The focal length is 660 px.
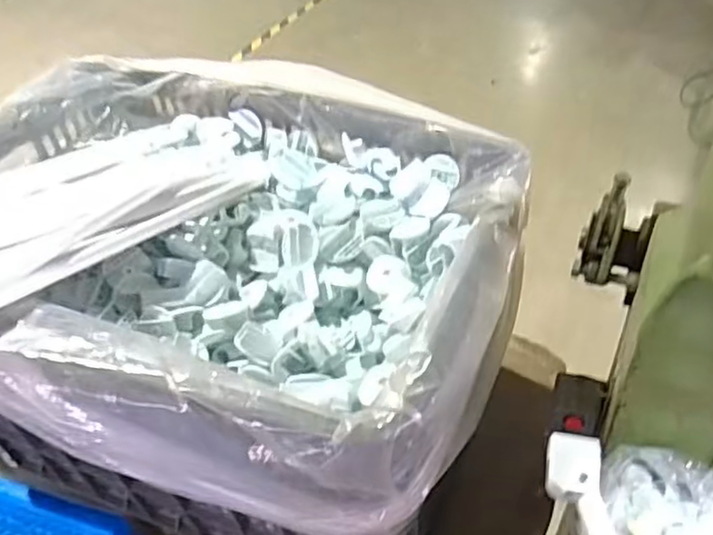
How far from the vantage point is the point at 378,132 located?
0.818 m

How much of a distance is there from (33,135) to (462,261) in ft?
1.901

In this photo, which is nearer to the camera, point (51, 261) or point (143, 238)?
point (51, 261)

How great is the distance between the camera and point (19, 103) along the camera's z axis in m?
0.829

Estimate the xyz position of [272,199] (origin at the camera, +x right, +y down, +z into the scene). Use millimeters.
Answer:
(-99, -82, 822)

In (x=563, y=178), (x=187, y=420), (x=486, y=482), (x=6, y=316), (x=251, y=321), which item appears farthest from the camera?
(x=563, y=178)

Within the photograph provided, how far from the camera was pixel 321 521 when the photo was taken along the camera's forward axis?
0.586 metres

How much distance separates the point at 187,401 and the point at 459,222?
350 mm

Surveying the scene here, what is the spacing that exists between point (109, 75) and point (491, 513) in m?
0.771

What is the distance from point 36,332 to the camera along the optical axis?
578mm

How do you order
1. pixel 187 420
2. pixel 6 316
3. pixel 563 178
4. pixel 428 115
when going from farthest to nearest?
pixel 563 178, pixel 428 115, pixel 6 316, pixel 187 420

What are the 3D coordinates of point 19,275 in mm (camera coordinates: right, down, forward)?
(-296, 8, 623)

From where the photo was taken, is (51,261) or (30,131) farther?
(30,131)

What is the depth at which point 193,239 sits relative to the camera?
2.483 feet

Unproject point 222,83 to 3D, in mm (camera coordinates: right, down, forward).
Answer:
(-170, -239, 893)

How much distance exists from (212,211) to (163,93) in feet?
0.790

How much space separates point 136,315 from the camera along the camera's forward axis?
27.89 inches

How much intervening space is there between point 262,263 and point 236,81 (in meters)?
0.266

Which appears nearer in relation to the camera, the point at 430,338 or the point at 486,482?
the point at 430,338

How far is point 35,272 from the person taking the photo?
2.078 feet

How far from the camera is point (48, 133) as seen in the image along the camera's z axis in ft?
2.916

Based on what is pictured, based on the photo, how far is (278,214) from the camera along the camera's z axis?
2.651ft

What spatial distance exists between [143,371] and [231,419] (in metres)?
0.090
